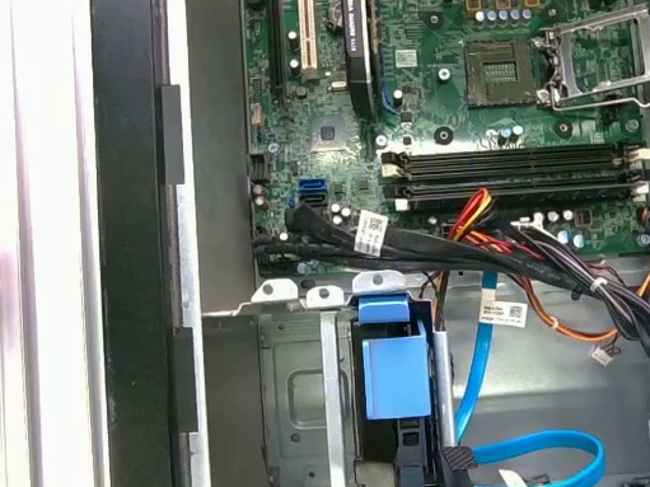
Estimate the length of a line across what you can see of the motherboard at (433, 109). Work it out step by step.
True size ~ 24.3 cm
Opposite edges: (247, 109), (640, 109)
Apparent size = 640 - 247 = 393 px
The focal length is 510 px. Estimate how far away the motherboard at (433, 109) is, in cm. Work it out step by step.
Depth = focal length * true size / apparent size = 510 * 24.3 / 393 = 31.5 cm
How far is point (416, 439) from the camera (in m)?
0.167
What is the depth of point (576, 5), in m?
0.318
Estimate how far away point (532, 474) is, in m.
0.319
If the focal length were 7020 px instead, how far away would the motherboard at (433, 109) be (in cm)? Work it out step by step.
Depth = focal length * true size / apparent size = 7020 * 24.3 / 393 = 434.1 cm
